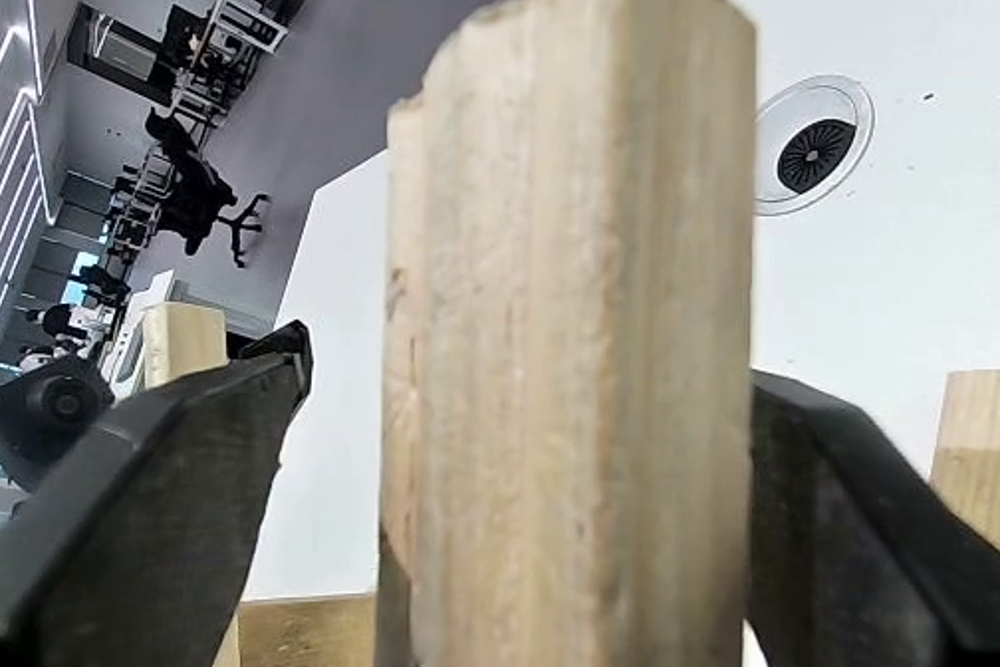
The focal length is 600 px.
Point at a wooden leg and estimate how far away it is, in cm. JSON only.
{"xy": [566, 394], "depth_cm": 5.0}
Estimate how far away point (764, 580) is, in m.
0.068
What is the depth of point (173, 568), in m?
0.062
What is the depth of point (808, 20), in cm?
28.1
